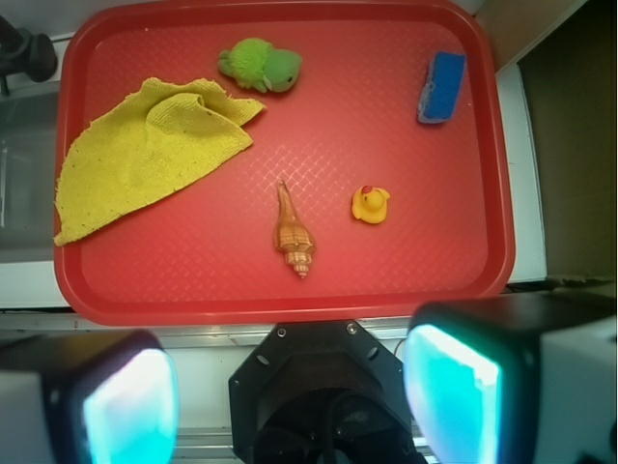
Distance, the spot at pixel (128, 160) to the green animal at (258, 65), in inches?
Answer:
Approx. 5.6 in.
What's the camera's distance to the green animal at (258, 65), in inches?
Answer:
Approx. 10.6 in.
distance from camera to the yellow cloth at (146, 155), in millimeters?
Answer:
Approx. 279 mm.
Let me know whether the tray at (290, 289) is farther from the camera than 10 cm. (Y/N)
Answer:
Y.
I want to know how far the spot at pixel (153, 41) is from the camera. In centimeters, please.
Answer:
Approx. 29.6 cm.
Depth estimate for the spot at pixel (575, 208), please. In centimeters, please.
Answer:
Approx. 25.9 cm.
